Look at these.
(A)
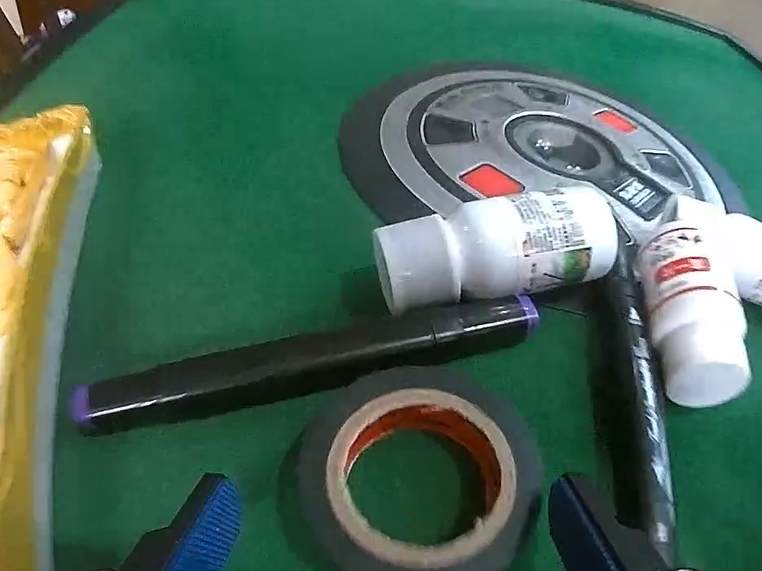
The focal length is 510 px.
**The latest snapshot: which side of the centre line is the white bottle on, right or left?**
right

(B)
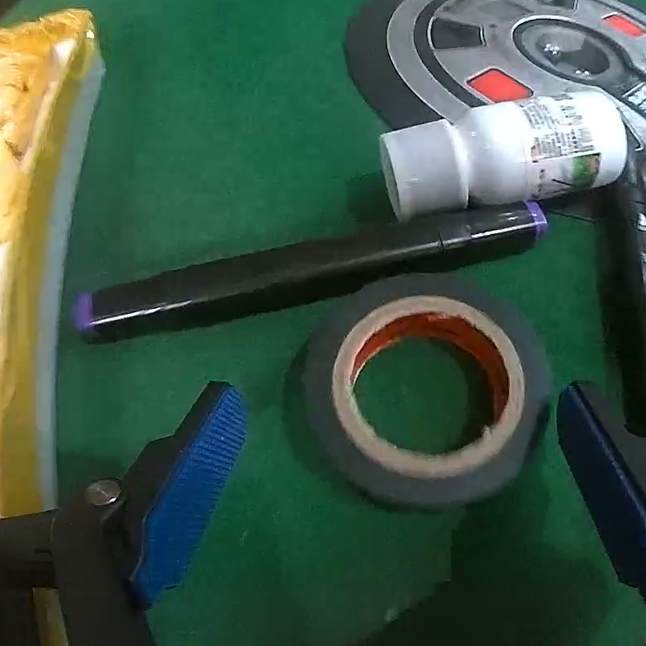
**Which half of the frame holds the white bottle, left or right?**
right

